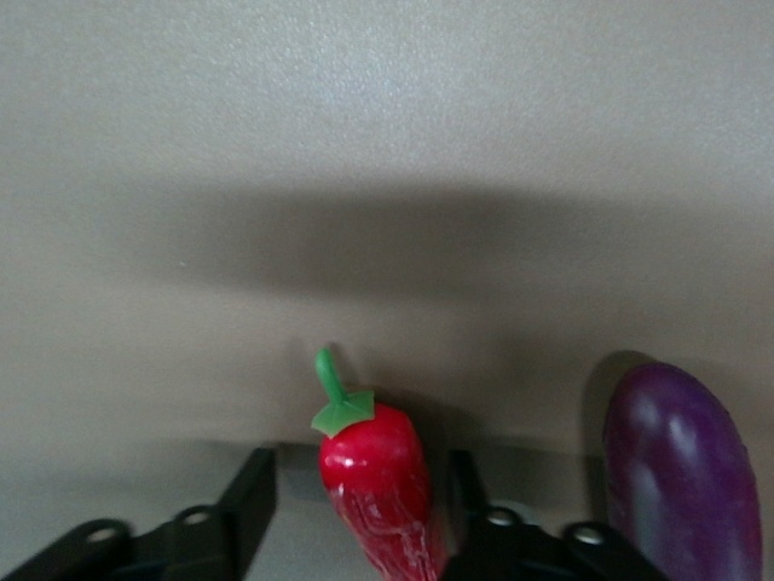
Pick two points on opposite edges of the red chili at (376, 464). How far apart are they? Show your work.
Actual size ≈ 3.1 cm
Opposite edges: (319, 473), (425, 457)
Size in pixels = sqrt((425 - 319)^2 + (473 - 457)^2) = 107 px
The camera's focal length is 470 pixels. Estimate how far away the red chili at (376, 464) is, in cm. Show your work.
Distance = focal length * actual size / size in pixels = 470 * 3.1 / 107 = 13.6 cm
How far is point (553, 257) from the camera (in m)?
0.135
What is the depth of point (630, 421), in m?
0.129
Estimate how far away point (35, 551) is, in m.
0.163
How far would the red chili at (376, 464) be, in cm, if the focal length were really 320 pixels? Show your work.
Distance = focal length * actual size / size in pixels = 320 * 3.1 / 107 = 9.3 cm
